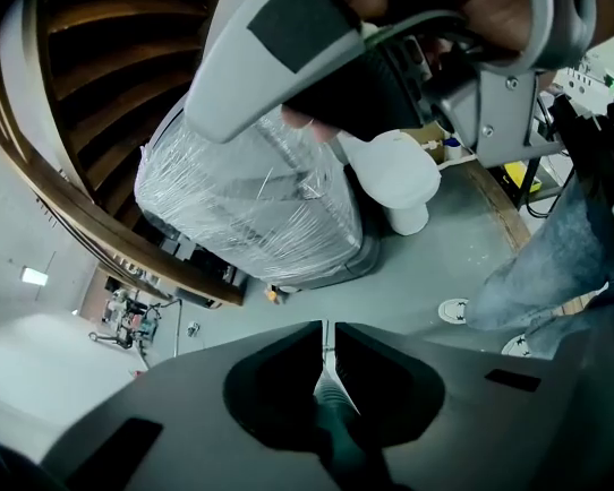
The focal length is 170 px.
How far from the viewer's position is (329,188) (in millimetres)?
664

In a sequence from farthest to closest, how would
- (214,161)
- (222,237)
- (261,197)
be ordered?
(222,237) → (261,197) → (214,161)

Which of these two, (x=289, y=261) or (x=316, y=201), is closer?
(x=316, y=201)

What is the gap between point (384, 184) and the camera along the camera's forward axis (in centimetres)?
72.5

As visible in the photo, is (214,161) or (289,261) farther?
(289,261)

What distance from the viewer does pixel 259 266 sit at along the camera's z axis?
37.59 inches

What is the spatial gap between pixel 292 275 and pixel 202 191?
25.47 inches

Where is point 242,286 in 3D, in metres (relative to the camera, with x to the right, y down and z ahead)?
(-0.667, 0.427, 1.734)

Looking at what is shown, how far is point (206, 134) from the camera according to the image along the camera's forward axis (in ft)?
0.236

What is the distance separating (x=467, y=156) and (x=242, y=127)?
174.9cm

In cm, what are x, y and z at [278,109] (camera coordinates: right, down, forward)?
(-10.4, -43.8, 46.7)

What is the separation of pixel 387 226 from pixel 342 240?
54.1 cm

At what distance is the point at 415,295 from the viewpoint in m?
0.838

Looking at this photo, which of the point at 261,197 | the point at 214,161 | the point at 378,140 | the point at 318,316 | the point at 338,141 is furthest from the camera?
the point at 318,316

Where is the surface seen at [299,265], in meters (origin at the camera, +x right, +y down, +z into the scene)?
(-0.040, 0.105, 0.903)

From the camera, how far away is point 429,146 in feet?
3.394

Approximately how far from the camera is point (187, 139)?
0.409 metres

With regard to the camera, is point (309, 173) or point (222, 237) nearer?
point (309, 173)

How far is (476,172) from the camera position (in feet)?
2.897

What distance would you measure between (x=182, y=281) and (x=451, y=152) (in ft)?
7.757

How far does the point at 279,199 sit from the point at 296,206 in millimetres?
67

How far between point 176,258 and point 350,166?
57.63 inches

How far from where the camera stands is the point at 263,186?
0.559 meters
